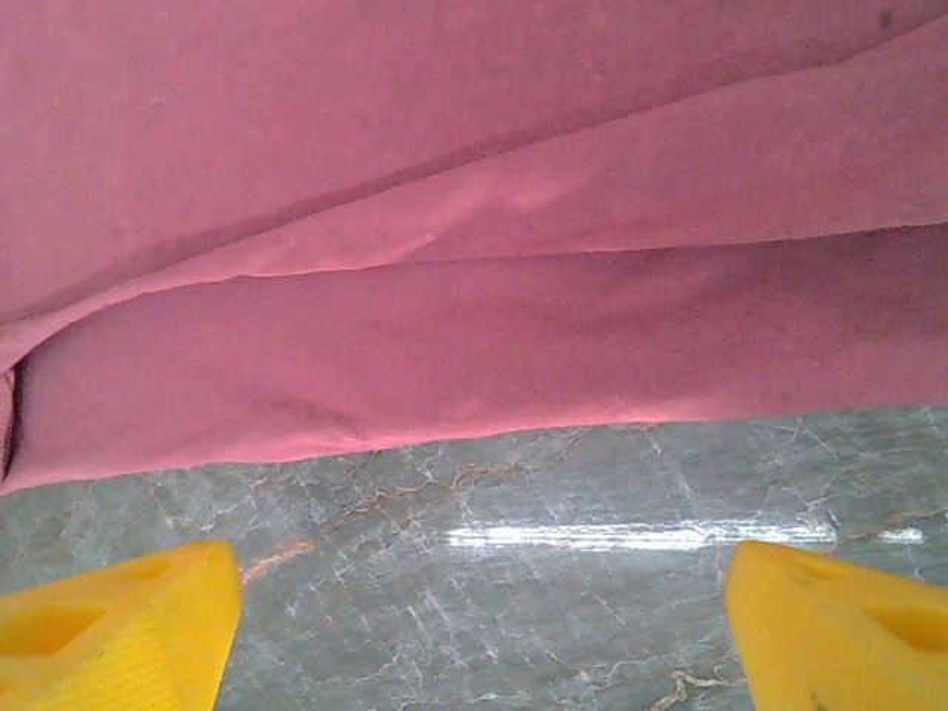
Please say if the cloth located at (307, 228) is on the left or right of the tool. Left.
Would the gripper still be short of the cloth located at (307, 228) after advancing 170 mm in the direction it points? No.
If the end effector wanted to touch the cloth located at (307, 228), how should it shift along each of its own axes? 56 mm left, 26 mm up and 117 mm forward.
